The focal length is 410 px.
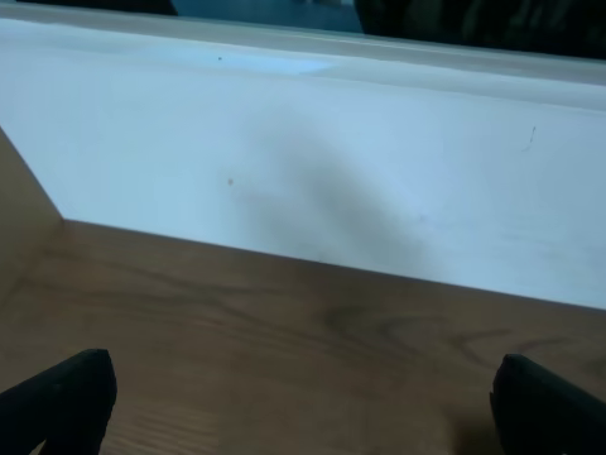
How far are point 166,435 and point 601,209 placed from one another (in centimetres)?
63.2

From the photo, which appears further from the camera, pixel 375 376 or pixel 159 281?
pixel 159 281

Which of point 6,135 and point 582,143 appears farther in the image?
point 6,135

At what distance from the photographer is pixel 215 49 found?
42.4 centimetres

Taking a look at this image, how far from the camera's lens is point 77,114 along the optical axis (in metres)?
0.558

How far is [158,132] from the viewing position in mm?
555

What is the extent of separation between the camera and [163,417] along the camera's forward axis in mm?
558

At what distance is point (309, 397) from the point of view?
0.577m

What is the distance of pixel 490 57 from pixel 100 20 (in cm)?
41.8

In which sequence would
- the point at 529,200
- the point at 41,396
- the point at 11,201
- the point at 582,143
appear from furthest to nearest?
the point at 11,201 > the point at 529,200 > the point at 582,143 > the point at 41,396

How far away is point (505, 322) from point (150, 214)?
61.6 cm

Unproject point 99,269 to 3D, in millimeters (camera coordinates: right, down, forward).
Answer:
(-355, 73, 709)

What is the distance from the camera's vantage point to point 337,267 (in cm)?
71.5

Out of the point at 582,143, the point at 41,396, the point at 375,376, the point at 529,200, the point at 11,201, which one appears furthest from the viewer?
the point at 11,201

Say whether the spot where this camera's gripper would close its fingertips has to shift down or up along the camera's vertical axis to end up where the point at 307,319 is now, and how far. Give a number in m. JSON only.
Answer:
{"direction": "down", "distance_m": 0.112}

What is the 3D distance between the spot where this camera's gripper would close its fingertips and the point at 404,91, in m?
0.401

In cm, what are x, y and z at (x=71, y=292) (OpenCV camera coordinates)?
(-38.7, 10.9, 67.9)

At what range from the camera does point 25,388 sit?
7.1 centimetres

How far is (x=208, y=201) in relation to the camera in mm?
650

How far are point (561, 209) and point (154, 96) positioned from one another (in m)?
0.531

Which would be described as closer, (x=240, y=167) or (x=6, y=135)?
(x=240, y=167)

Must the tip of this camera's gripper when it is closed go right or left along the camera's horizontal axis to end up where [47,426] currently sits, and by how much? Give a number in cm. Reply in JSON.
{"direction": "left", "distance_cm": 4.5}

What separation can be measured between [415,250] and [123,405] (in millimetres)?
484

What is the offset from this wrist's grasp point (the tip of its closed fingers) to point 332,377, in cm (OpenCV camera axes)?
(4.4, 18.4, 50.0)

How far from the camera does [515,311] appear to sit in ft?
2.169

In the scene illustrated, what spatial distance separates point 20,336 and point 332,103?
23.22 inches

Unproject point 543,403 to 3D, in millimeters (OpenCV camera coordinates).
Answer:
(45, 33, 76)
